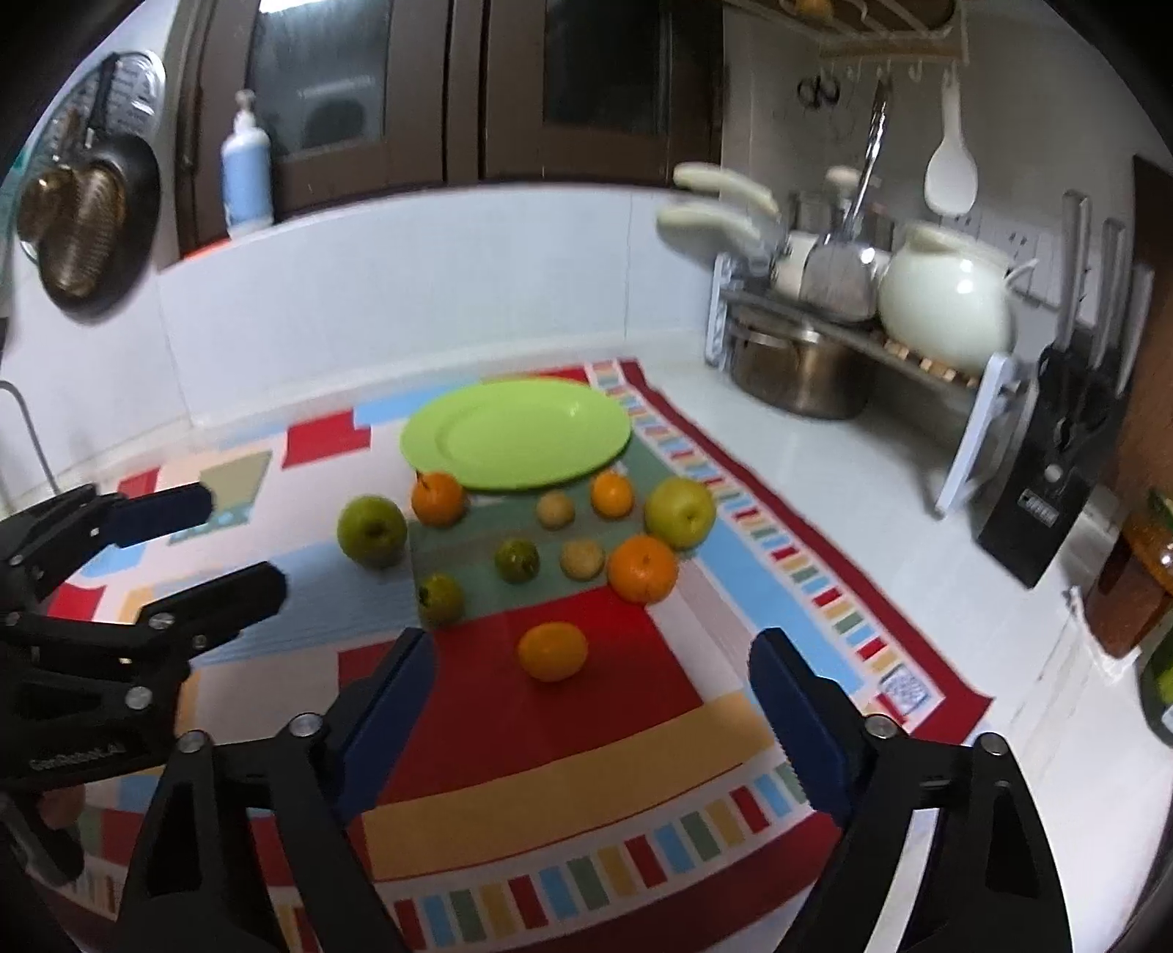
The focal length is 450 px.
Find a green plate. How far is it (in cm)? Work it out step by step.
Location: (539, 432)
Edges: (400, 443), (630, 427)
Size in the image = √((630 − 400)² + (443 − 427)²) = 231 px
Real size ≈ 21.7 cm
Distance from the camera = focal length × real size ÷ size in the image = 450 × 21.7 ÷ 231 = 42.3 cm
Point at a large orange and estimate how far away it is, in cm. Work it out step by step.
Location: (641, 567)
Edges: (607, 569), (677, 569)
Size in the image = 677 − 607 = 70 px
Real size ≈ 4.1 cm
Distance from the camera = focal length × real size ÷ size in the image = 450 × 4.1 ÷ 70 = 26.4 cm
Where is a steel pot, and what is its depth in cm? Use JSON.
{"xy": [779, 362], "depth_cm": 47.9}
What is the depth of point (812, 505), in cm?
36.1
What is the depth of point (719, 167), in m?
0.53
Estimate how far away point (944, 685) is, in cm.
20.7
